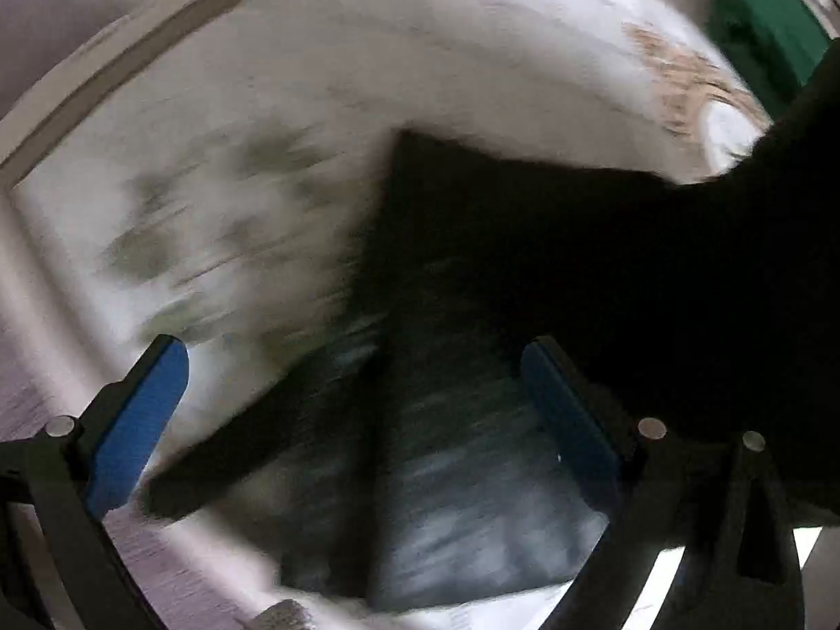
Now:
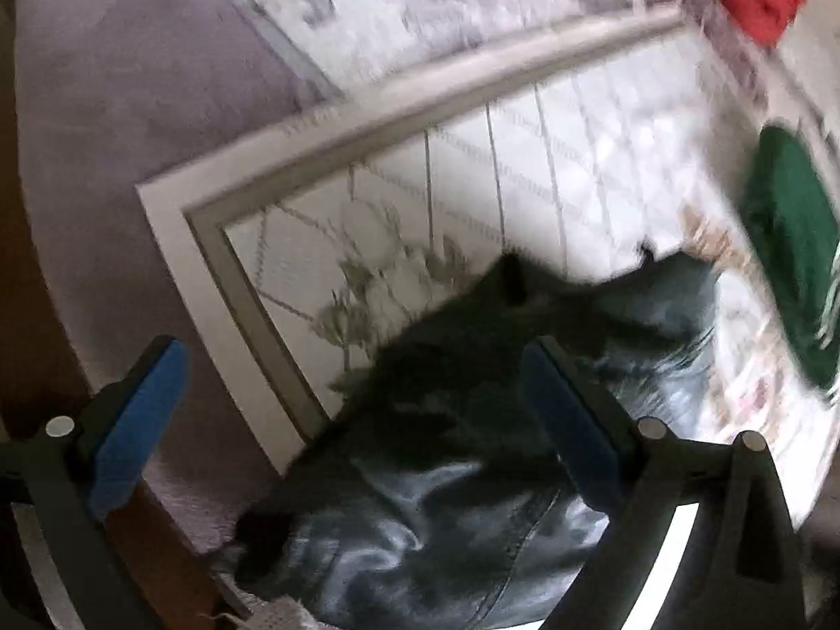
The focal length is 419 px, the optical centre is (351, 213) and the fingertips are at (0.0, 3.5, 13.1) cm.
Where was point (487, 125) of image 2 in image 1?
out of view
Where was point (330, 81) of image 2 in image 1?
out of view
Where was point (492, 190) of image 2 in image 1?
[330, 44]
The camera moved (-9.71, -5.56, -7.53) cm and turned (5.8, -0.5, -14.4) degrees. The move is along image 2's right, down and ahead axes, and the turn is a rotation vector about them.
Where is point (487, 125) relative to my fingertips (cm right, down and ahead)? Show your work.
In image 1: out of view, so can't triangulate
Depth by eye ≈ 32.9 cm
Right of the camera ≈ 11.3 cm
Down from the camera ≈ -7.2 cm
Offset = (right, down, depth) - fingertips = (11.3, -7.2, 32.9) - (0.0, 3.5, 13.1) = (11.3, -10.7, 19.8) cm
Would the fingertips close on that exact spot? no
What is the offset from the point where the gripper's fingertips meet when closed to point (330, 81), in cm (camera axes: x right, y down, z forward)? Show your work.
In image 1: out of view, so can't triangulate
Depth by eye ≈ 32.1 cm
Right of the camera ≈ -1.7 cm
Down from the camera ≈ -10.5 cm
Offset = (right, down, depth) - fingertips = (-1.7, -10.5, 32.1) - (0.0, 3.5, 13.1) = (-1.7, -14.0, 19.0) cm
Would the fingertips close on that exact spot? no
